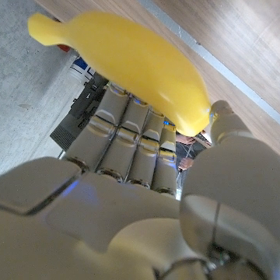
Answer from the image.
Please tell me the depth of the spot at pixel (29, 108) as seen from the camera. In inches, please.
39.4 in.
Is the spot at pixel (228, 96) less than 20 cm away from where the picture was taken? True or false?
False.
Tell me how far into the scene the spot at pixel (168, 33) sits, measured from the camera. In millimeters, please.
248 mm.
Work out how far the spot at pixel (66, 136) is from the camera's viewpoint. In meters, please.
0.934 m.
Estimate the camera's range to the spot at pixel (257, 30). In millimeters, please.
161 mm.
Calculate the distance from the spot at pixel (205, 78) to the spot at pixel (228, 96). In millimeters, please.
51 mm.
